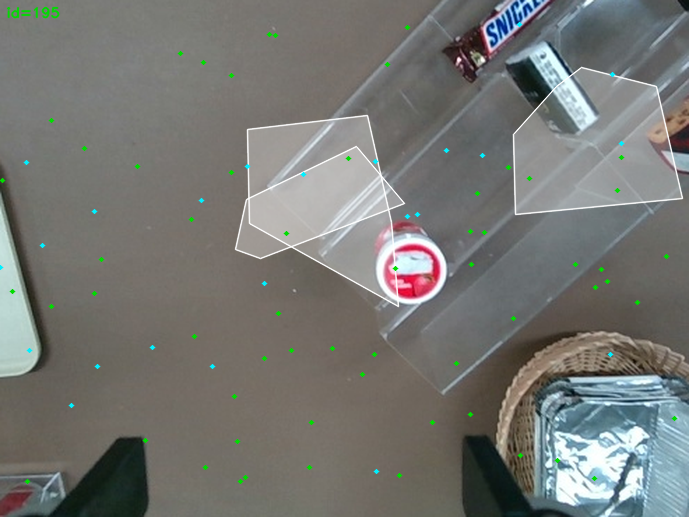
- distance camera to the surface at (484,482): 11 cm
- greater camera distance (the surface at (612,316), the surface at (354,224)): the surface at (612,316)
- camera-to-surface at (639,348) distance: 57 cm
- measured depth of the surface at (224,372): 63 cm
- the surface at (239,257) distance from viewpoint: 60 cm
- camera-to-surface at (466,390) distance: 63 cm
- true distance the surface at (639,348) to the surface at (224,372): 46 cm
